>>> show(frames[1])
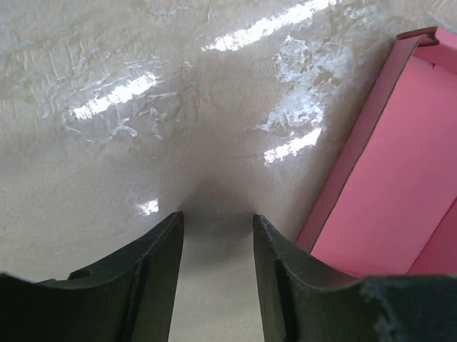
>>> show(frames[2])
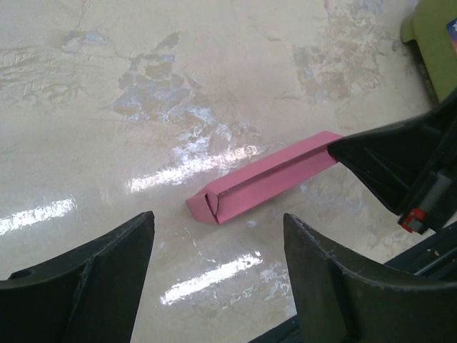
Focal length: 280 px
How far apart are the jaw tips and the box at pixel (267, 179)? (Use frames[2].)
Distance is 8.9 cm.
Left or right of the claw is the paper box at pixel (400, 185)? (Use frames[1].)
The paper box at pixel (400, 185)? right.
